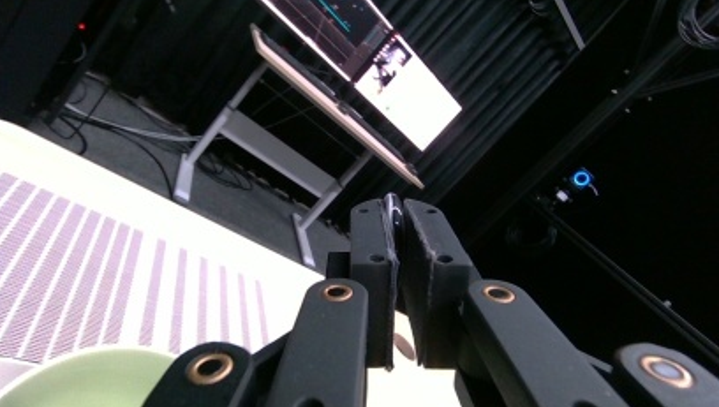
Report the point-to-point distance between the surface at (x=140, y=175) and the surface at (x=665, y=18).
=> 7.0 ft
The surface at (x=378, y=71) — depth?
=> 6.4 ft
Which is at less depth: the surface at (x=540, y=23) or the surface at (x=140, y=175)?
=> the surface at (x=140, y=175)
How far is the surface at (x=642, y=145) from the surface at (x=672, y=143)?
=> 0.3 ft
How far into the scene is the surface at (x=640, y=212), counting from the camera?
=> 4.5 ft
